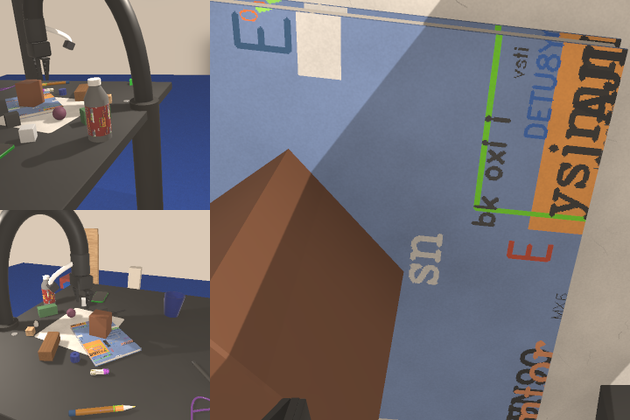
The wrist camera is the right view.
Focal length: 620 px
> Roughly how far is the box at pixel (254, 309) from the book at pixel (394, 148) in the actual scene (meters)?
Just about 0.069m.
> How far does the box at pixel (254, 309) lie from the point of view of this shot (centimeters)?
14.6cm.
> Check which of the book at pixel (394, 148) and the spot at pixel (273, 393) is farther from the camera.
The book at pixel (394, 148) is deeper.
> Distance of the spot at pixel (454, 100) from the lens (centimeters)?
18.1cm from the camera.
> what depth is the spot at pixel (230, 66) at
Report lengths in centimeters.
It's about 18.2cm away.
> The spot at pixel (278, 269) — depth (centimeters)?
Depth: 16.0cm.
